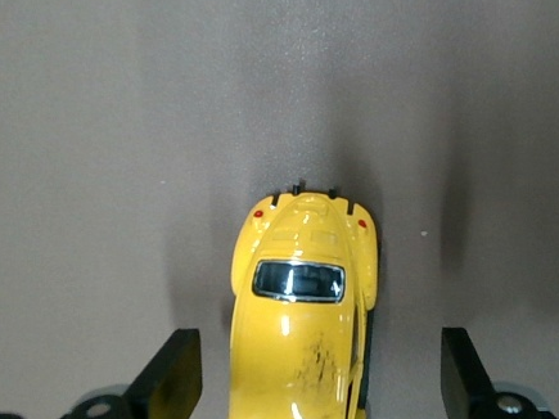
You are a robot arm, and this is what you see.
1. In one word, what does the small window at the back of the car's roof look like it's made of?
Plastic
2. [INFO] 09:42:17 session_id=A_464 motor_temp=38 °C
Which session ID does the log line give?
The log line gives the session ID as A_464.
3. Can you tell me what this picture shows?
A yellow toy car with a dark rear window sits on a plain grey surface, with two black gripper fingers reaching in from the lower corners.
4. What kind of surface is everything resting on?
It is a plain, smooth grey surface.
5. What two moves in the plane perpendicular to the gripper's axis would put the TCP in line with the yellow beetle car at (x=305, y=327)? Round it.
Shift it 0 centimetres to the left and 2 centimetres up.
